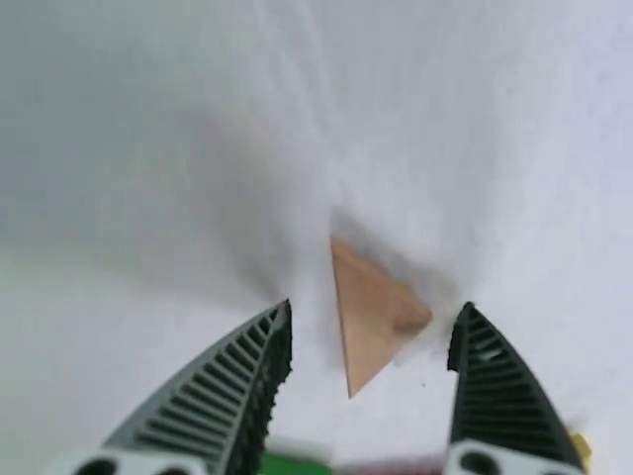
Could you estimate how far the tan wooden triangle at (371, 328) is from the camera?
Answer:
13.2 cm
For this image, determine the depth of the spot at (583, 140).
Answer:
11.4 cm
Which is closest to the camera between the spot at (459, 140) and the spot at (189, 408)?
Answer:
the spot at (189, 408)
